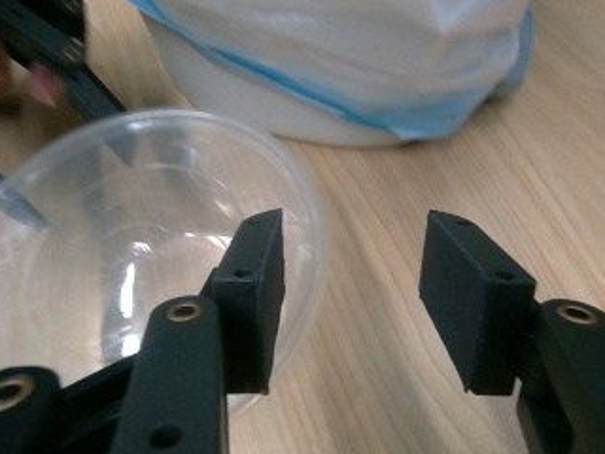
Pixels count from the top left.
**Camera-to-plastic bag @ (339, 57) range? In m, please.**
The depth of the plastic bag @ (339, 57) is 0.156 metres.

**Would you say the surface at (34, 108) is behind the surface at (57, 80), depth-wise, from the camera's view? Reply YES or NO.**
YES

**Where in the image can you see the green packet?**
This photo doesn't show any green packet.

